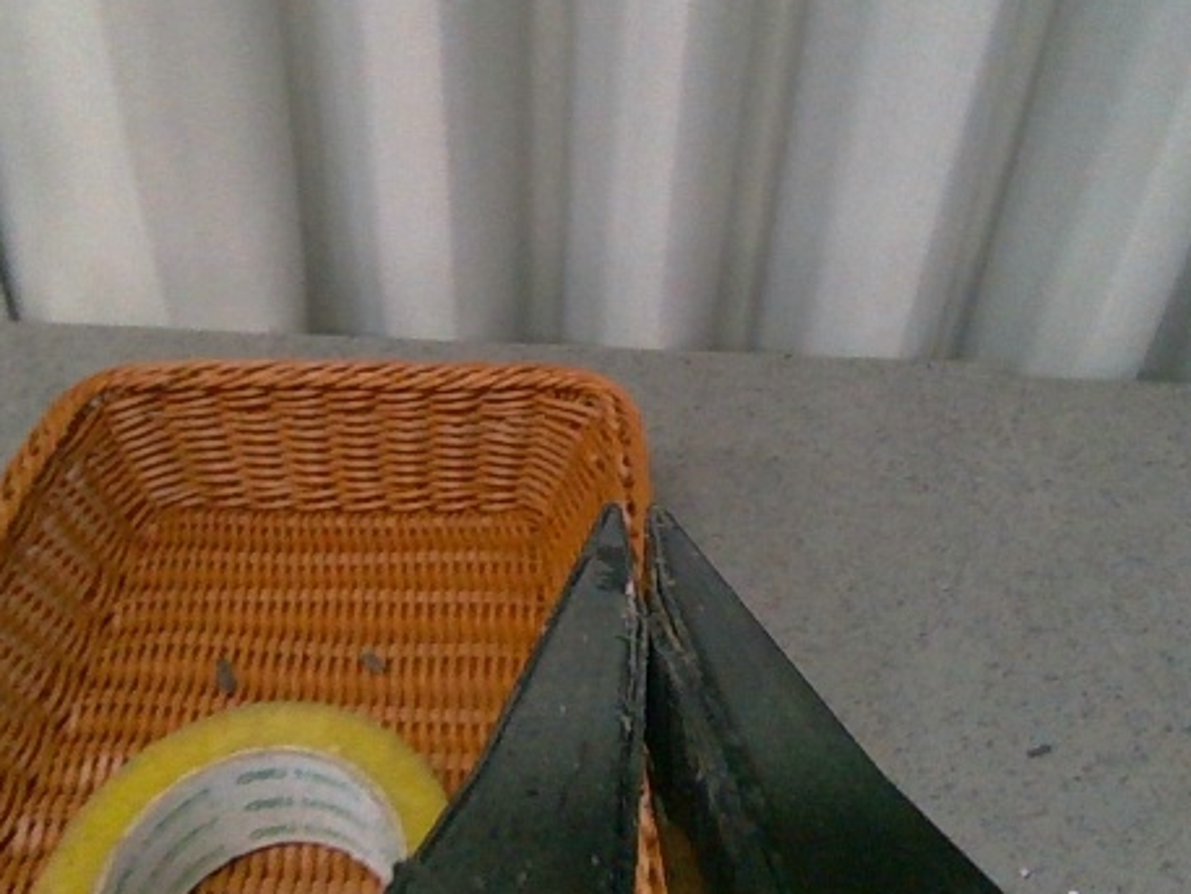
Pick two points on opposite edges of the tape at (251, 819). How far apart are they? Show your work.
Real size ≈ 10.0 cm
Edges: (72, 822), (437, 781)
Size in pixels = sqrt((437 - 72)^2 + (822 - 781)^2) = 367 px
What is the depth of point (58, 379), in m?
0.56
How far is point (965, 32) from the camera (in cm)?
47.9
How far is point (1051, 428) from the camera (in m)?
0.54
